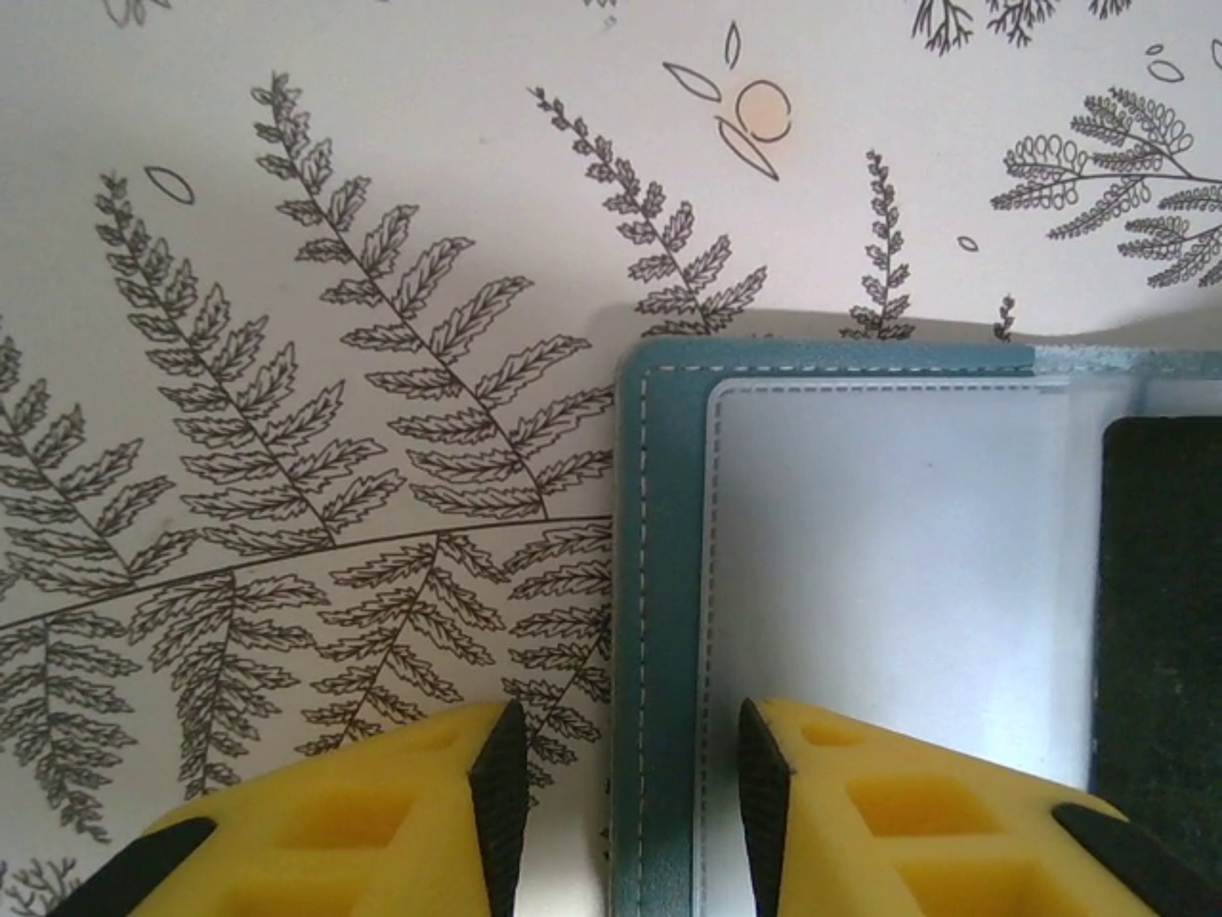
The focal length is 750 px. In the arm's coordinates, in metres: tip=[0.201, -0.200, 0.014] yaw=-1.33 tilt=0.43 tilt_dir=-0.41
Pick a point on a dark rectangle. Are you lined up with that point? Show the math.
Dark rectangle: pixel (1165, 612)
Where the gripper would land: (631, 732)
Offset right in the picture ≈ 0.073 m
Offset up in the picture ≈ 0.011 m
Picture right, in the arm's axes = (cos(yaw), sin(yaw)) = (cos(-1.33), sin(-1.33)) = (0.238, -0.971)
Picture up, in the arm's axes = (-sin(yaw), cos(yaw)) = (0.971, 0.238)
Move = offset right · picture right + offset up · picture up = 0.073 · (0.238, -0.971) + 0.011 · (0.971, 0.238) = (0.028, -0.068) m
New position = tip + move = (0.201, -0.200) + (0.028, -0.068) = (0.229, -0.268) m
Length of the move = √(0.028² + (-0.068)²) = 0.074 m
Lined up (within 0.02 m)? 0.074 ≥ 0.02, so no
